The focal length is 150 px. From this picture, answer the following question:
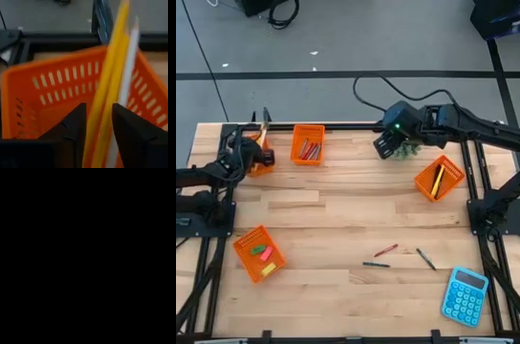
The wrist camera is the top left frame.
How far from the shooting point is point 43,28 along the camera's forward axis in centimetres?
150.1

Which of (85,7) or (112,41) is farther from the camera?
(85,7)

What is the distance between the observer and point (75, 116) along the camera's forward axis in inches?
3.21

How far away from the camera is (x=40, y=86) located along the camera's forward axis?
13.2 centimetres

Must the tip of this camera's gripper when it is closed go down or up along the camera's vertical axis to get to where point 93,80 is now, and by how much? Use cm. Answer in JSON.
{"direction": "up", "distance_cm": 2.3}

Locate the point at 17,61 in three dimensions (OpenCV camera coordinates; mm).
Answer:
(-75, -25, 173)

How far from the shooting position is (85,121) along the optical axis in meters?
0.090

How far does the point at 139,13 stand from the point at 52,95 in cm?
183.1

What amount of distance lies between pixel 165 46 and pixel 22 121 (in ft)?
0.631

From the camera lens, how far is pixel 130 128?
0.071 m

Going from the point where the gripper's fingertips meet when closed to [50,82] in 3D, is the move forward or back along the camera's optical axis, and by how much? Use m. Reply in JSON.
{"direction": "forward", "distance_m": 0.024}

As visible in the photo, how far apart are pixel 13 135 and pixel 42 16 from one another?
1.719 m

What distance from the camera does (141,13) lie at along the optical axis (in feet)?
5.479

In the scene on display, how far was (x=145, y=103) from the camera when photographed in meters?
0.130

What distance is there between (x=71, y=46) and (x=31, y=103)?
9.1 cm

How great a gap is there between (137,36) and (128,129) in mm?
87

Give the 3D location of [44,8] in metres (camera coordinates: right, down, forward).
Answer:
(-0.428, -0.824, 1.673)

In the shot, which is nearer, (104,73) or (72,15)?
(104,73)

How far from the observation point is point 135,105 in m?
0.142

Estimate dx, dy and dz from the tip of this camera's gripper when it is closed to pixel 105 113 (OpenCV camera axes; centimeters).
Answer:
(0.4, 0.3, 0.7)

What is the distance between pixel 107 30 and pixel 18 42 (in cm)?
11.0

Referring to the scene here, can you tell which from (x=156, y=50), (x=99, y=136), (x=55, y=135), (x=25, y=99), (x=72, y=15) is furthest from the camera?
(x=72, y=15)

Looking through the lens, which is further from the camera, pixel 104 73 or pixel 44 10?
pixel 44 10

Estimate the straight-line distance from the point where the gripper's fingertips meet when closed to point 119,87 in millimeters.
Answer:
25

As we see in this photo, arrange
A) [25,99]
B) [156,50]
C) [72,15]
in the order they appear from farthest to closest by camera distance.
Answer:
1. [72,15]
2. [156,50]
3. [25,99]

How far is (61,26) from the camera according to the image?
4.954 feet

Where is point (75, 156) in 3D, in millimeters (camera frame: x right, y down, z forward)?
(-4, 30, 62)
